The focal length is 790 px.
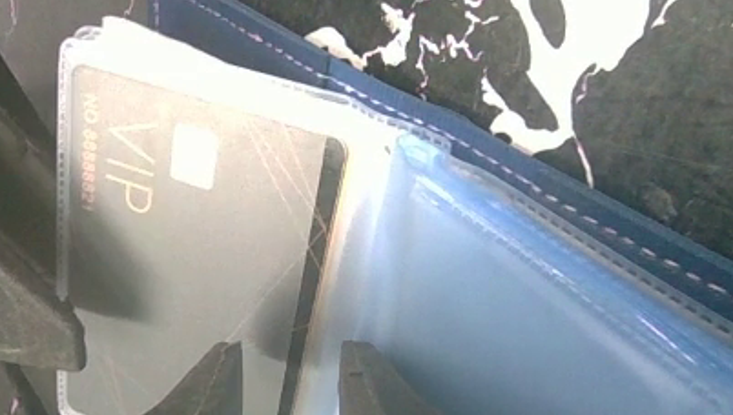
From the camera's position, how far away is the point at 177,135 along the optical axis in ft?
0.454

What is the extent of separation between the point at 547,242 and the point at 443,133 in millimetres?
27

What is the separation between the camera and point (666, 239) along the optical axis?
0.106 meters

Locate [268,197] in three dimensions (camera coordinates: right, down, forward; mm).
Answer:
(-18, -2, 141)

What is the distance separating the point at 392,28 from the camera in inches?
5.25

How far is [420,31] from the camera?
0.130 meters

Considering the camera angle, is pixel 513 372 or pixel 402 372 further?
pixel 402 372

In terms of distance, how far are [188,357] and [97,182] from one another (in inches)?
1.59

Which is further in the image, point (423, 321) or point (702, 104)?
point (423, 321)

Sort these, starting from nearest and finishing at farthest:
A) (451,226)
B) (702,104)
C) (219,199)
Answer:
1. (702,104)
2. (451,226)
3. (219,199)

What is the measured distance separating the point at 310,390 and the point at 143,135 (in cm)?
5.9

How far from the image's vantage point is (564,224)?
0.377 feet

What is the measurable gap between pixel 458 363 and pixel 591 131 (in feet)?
0.133

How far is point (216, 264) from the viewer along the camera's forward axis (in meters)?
0.149

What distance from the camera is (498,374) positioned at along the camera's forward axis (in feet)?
0.389

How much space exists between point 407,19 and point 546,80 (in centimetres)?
2.7

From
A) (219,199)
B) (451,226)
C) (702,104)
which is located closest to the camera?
(702,104)

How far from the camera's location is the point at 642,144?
107 millimetres

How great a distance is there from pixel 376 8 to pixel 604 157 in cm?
4.7

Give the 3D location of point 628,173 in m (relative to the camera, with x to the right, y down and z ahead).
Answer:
(0.035, -0.004, 0.110)

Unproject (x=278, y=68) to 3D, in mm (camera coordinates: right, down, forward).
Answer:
(-17, -27, 154)

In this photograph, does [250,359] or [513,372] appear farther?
[250,359]

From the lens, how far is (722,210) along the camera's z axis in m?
0.102
